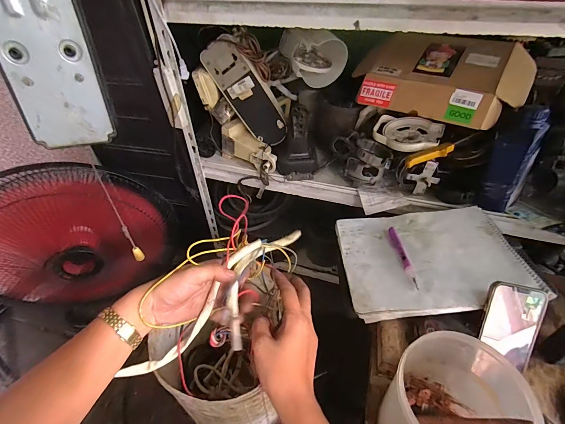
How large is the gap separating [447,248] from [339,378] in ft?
1.815

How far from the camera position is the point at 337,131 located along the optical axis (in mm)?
787

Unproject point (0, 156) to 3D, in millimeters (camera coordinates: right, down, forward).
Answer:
(-650, -127, 679)

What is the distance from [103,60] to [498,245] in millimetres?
827

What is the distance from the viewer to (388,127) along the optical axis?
0.713 m

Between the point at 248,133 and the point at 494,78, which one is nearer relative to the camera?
the point at 494,78

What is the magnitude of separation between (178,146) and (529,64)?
83.1cm

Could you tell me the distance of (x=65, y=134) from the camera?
1.091ft

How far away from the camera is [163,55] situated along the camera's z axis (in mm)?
631

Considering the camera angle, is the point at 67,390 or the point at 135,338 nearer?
the point at 67,390

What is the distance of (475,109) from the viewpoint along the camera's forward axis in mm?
584

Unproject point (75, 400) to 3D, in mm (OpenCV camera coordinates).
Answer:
(-202, 184, 287)

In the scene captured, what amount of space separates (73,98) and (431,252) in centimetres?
60.0

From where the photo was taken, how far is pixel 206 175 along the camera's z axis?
2.784 feet

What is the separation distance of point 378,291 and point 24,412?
0.466 meters

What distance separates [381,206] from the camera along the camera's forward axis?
684 millimetres

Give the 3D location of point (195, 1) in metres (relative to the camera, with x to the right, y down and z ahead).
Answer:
(-0.166, -0.402, 0.561)

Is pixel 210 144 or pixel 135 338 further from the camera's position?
pixel 210 144

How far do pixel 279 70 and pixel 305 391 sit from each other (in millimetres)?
714

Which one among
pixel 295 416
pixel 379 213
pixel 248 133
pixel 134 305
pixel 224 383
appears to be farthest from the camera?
pixel 248 133

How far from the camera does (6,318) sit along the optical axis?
899mm

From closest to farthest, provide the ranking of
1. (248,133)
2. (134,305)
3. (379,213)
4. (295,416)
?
(295,416), (134,305), (379,213), (248,133)

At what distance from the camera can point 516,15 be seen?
432 mm
